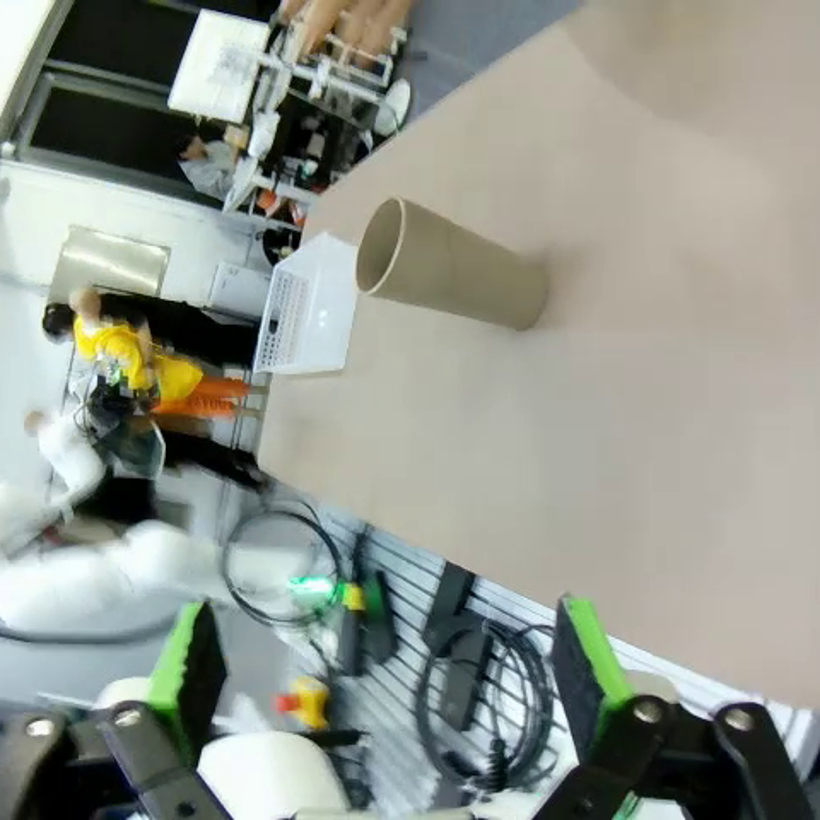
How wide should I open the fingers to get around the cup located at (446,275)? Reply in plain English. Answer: Looks like 7.1 cm.
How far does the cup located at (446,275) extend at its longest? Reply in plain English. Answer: I'd guess 17.1 cm.
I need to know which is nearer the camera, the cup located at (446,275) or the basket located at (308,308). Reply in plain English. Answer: That would be the cup.
